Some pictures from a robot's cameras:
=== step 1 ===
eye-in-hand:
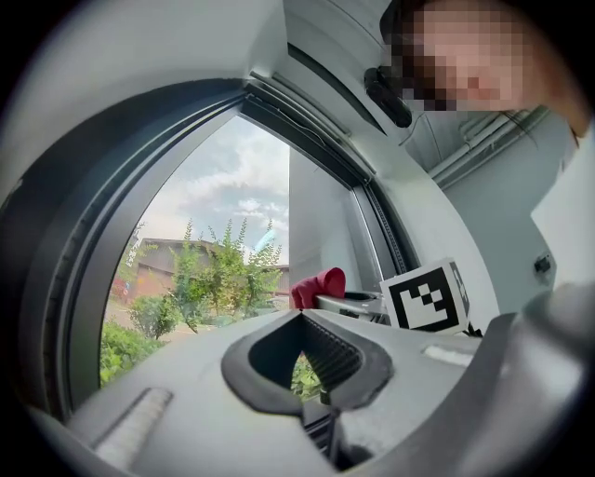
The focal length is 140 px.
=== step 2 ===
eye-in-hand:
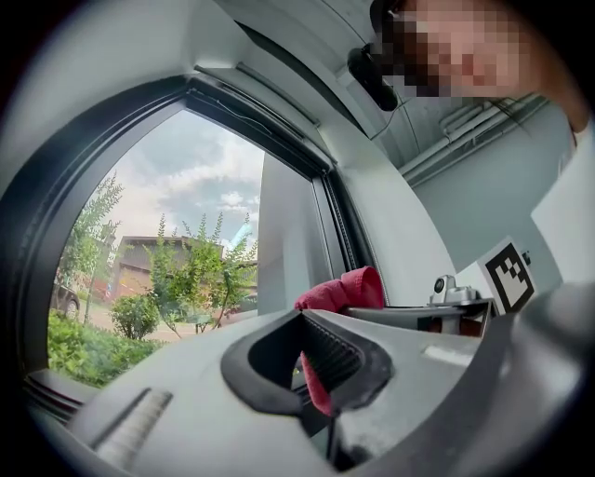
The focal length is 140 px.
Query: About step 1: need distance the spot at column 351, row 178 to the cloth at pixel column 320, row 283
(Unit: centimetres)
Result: 63.7
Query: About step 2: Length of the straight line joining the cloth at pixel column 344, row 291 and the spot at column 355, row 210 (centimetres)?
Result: 48.0
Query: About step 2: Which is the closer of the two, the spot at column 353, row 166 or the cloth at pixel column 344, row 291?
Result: cloth at pixel column 344, row 291
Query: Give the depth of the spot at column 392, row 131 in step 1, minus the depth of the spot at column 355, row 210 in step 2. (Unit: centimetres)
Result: 52.0
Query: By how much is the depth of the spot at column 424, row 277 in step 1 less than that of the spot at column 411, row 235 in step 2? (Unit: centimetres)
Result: 28.2
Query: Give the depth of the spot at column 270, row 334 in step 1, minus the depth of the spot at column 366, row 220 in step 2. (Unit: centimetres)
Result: -43.5
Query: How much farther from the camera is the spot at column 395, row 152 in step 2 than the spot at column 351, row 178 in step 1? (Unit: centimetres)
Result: 87.1
